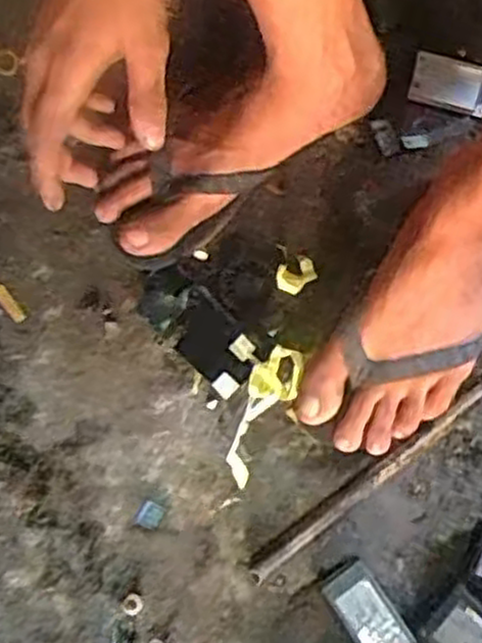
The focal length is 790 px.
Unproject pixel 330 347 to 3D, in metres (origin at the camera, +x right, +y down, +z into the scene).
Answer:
(0.063, 0.018, 0.545)

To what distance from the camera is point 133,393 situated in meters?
0.585

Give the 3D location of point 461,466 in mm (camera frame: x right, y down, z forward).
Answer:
(160, 106, 562)

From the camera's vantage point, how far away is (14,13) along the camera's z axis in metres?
0.719

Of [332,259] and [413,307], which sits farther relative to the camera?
[332,259]

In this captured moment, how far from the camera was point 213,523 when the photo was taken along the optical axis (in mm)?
554

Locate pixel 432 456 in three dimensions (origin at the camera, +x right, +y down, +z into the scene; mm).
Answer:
(140, 99, 566)

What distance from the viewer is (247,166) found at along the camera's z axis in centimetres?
58.1

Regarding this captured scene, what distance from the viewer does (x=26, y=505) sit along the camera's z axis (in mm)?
570

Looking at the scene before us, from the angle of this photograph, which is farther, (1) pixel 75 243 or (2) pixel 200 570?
(1) pixel 75 243

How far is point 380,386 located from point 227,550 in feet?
0.504

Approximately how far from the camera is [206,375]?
0.581 metres

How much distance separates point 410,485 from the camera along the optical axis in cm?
56.2

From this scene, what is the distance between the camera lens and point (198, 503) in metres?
0.560

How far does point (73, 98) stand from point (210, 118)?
0.135 m

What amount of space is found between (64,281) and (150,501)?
17.8 centimetres

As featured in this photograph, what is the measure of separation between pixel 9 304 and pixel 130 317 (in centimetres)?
8.7

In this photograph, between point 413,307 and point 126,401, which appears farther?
point 126,401

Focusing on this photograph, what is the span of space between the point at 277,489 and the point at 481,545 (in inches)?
5.70

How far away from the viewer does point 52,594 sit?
55.2cm

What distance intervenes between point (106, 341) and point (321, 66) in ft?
0.820
